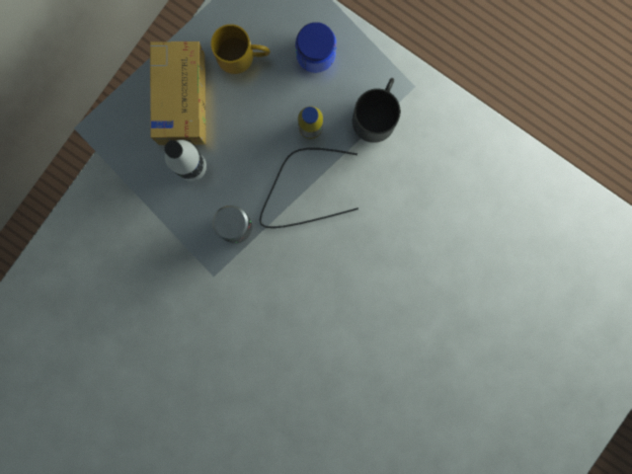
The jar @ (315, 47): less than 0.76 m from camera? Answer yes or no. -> No
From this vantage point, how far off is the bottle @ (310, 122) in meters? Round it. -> ~1.7 m
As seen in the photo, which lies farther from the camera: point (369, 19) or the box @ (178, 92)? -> Point (369, 19)
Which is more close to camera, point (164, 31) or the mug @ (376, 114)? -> The mug @ (376, 114)
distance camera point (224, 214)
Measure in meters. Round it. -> ~1.7 m
